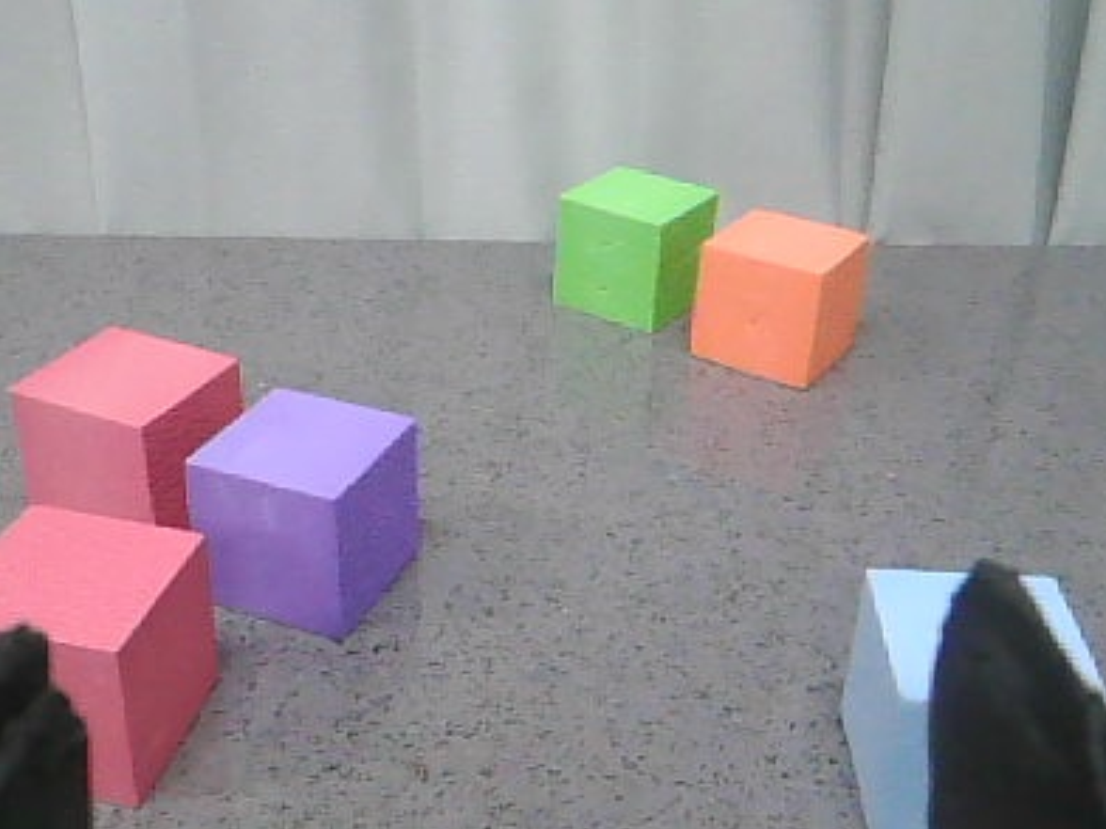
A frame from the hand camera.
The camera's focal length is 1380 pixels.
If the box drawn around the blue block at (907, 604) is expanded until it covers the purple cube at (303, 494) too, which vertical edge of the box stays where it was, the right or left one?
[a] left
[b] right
[b]
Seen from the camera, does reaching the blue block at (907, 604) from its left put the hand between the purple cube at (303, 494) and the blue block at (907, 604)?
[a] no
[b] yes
[b]
